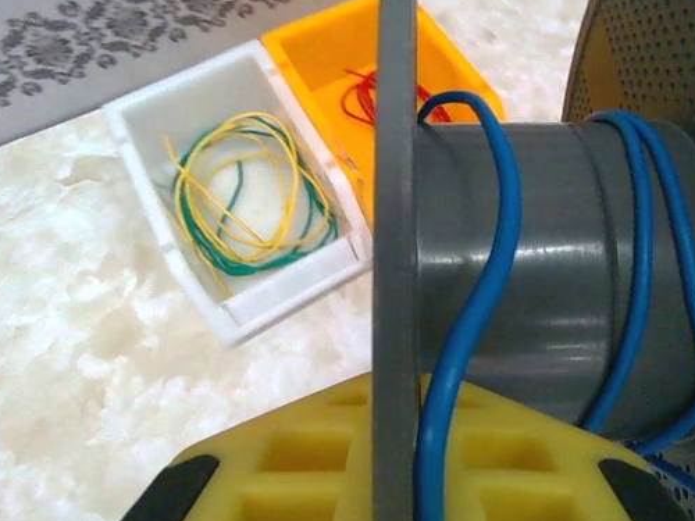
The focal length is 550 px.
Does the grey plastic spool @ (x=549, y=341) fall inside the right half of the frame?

yes

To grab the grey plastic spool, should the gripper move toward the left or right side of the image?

right

